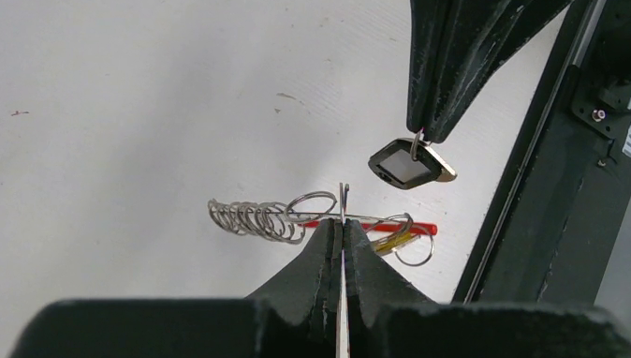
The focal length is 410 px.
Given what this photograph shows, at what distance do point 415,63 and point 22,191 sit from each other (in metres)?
0.339

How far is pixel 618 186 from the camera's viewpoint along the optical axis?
0.440 metres

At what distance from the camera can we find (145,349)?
0.033 metres

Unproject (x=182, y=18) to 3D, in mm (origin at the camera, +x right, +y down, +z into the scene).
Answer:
(-120, -145, 375)

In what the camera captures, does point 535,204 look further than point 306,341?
Yes

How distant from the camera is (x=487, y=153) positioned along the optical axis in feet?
1.359

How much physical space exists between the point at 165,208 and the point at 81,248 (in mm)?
68

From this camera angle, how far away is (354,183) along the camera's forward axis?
0.384 m

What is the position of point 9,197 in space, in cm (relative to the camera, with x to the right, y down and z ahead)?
(-23.6, 1.4, 33.2)

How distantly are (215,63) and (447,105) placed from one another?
0.298 metres

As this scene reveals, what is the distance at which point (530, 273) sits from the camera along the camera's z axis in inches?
16.04

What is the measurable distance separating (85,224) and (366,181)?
0.239m

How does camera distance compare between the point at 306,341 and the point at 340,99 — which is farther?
the point at 340,99

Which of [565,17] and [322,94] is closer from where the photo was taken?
[322,94]

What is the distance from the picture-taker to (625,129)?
1.480 ft

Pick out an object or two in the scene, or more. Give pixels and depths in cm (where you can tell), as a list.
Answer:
- keyring (265, 218)
- key (408, 164): 15.1 cm

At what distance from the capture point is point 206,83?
371 mm

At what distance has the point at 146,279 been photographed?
1.118ft
